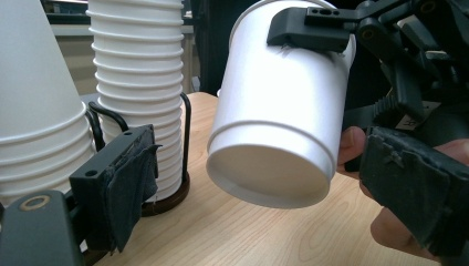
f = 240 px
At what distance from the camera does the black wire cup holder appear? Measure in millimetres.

280

